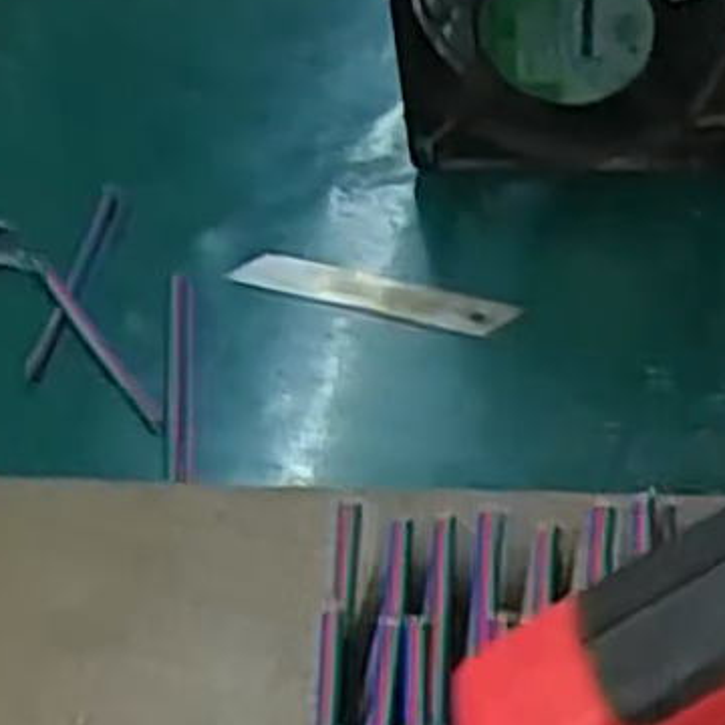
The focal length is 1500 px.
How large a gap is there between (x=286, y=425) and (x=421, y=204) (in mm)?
119

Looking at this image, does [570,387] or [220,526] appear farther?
[570,387]

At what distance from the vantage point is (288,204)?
1.815 feet

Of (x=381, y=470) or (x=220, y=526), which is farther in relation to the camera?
(x=381, y=470)

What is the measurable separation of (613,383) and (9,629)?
198 millimetres

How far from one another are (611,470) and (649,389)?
35 millimetres

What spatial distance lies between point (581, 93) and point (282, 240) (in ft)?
0.385

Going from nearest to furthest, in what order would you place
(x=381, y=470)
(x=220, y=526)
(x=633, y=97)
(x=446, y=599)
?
(x=446, y=599)
(x=220, y=526)
(x=381, y=470)
(x=633, y=97)

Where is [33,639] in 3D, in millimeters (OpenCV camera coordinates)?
(-84, 71, 393)

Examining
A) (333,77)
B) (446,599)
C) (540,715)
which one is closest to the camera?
(540,715)

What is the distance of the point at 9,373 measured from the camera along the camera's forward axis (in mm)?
519

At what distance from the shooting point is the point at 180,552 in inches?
15.90

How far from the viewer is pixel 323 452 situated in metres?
0.466

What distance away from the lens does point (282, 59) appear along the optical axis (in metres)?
0.619

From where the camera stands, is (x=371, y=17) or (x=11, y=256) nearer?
(x=11, y=256)

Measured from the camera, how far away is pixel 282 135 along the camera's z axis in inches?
22.73

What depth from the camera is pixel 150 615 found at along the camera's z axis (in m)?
0.391

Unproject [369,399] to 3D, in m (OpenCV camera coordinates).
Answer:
(0.002, 0.012, 0.472)

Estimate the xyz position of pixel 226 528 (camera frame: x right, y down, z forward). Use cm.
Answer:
(-3.6, 4.5, 40.8)

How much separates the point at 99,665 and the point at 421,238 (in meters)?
0.216

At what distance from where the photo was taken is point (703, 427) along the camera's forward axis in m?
0.456

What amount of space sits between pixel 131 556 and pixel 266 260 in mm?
152

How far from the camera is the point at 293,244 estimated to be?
0.537m
